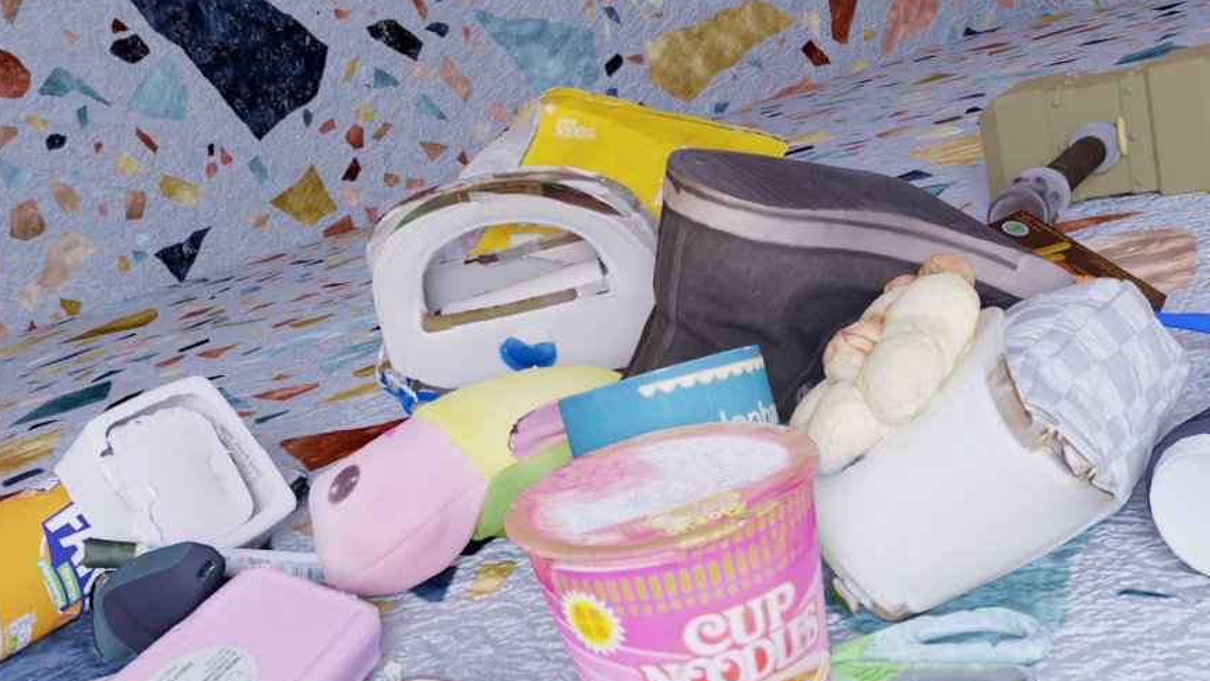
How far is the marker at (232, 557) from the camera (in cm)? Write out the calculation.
Edge pixels: (82, 551), (321, 568)
True span across the view ≈ 12.7 cm
Span in the image = √((321 - 82)² + (568 - 551)²) = 240 px
Focal length ≈ 1280 px
Distance = focal length × true span / span in the image = 1280 × 12.7 / 240 = 67.7 cm
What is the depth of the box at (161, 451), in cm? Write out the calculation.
Edge pixels: (55, 474), (281, 474)
True span across the view ≈ 12.9 cm
Span in the image = 281 - 55 = 226 px
Distance = focal length × true span / span in the image = 1280 × 12.9 / 226 = 73.1 cm
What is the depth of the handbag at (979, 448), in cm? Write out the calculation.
Edge pixels: (1150, 305), (851, 609)
True span across the view ≈ 17.0 cm
Span in the image = √((1150 - 851)² + (609 - 305)²) = 426 px
Distance = focal length × true span / span in the image = 1280 × 17.0 / 426 = 51.1 cm
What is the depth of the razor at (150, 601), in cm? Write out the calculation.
Edge pixels: (97, 650), (221, 553)
True span across the view ≈ 7.6 cm
Span in the image = √((221 - 97)² + (650 - 553)²) = 157 px
Distance = focal length × true span / span in the image = 1280 × 7.6 / 157 = 62.0 cm
